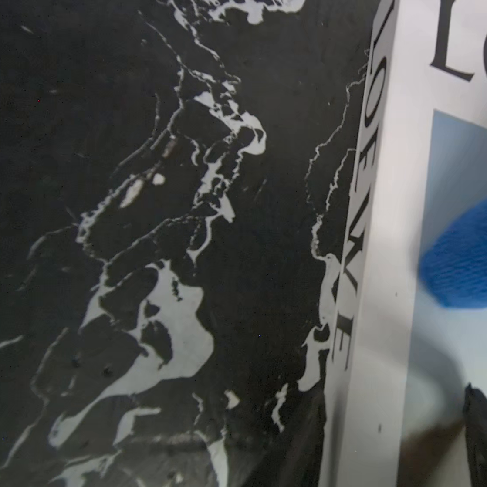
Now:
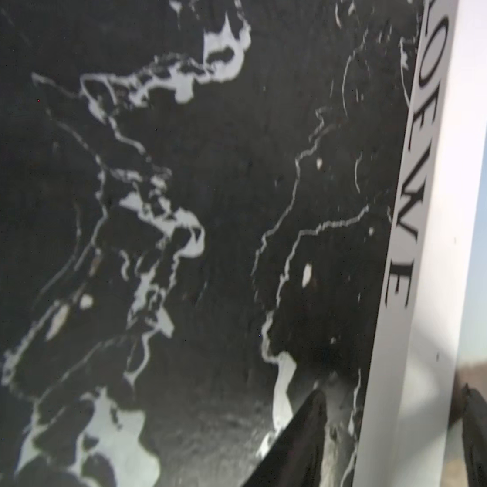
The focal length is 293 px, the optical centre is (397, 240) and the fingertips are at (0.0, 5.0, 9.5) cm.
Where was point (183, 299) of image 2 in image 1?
[244, 191]
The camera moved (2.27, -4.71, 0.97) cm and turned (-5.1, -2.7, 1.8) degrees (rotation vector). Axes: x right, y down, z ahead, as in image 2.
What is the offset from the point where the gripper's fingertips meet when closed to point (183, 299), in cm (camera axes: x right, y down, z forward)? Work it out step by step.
Match in image 1: (244, 191)
Lens distortion: small
Without the rotation = (244, 191) rotated by (5.1, 2.7, -1.8) degrees = (257, 170)
Disparity in y = 170 - 299 = -129 px
Pixels from centre = 170 - 240 = -70 px
Depth = (focal length · move down - pixels from centre · move ahead) / disparity = (293 · (-4.71) - (-70) · 0.97) / (-129) = (-1380.03 - (-67.9)) / (-129) = -1312.13 / (-129) = 10.2 cm
Right of the camera ≈ -7.5 cm
Down from the camera ≈ 1.9 cm
Offset = (right, down, depth) - fingertips = (-7.5, 1.9, 10.2) - (0.0, 5.0, 9.5) = (-7.5, -3.1, 0.7) cm
Would closing now pinch that exact spot? no
